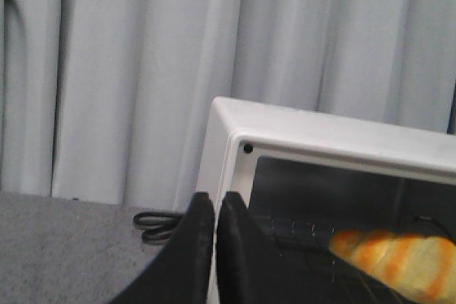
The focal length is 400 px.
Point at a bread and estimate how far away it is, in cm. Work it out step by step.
Pixel: (409, 271)
Endpoints: (399, 294), (417, 235)
Size in pixels = sqrt((417 - 399)^2 + (294 - 235)^2) = 62 px
True size: about 5.5 cm
Distance from the camera = focal length * true size / size in pixels = 400 * 5.5 / 62 = 35.5 cm
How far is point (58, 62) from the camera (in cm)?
59.3
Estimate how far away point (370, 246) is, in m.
0.377
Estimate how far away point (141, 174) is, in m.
0.637
